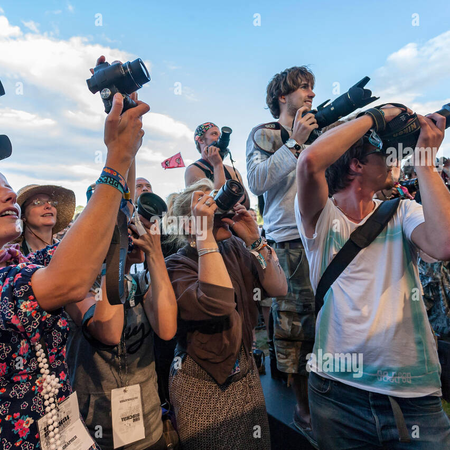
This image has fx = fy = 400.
Input: From where the camera stands, is the straw hat located at (55,195) or the man holding nikon camera located at (375,289) closer?
A: the man holding nikon camera
B: the straw hat
Output: A
Input: Which is nearer to us in this shot, pixel (117,183) or the press pass lanyard located at (126,403)?
A: pixel (117,183)
B: the press pass lanyard located at (126,403)
Output: A
Input: distance from camera to the pearl necklace located at (50,399)?
A: 146.1 centimeters
B: 90.4 centimeters
Output: B
Input: please estimate depth for pixel (345,281)
A: 117.2 centimeters
B: 202.5 centimeters
C: 349.8 centimeters
Output: A
